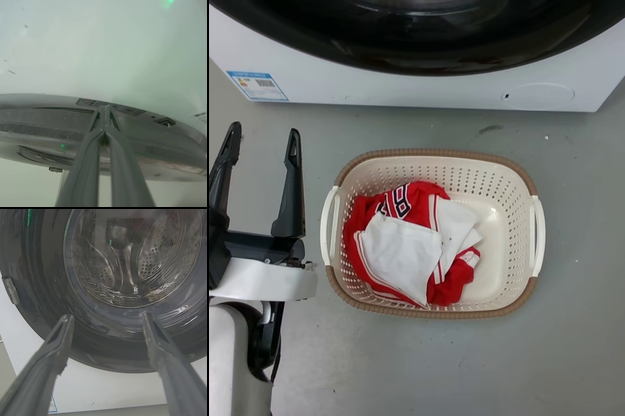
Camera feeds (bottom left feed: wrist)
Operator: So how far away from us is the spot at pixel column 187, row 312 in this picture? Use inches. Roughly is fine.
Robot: 15 in.
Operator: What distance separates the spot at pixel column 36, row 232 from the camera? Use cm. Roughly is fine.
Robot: 27 cm.
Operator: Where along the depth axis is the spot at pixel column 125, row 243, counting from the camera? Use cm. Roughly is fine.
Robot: 35 cm.
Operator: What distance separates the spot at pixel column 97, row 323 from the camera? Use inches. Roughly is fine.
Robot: 15 in.
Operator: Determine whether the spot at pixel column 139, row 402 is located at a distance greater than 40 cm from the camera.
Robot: Yes.
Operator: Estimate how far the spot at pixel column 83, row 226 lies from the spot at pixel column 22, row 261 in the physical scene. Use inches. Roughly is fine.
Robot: 5 in.
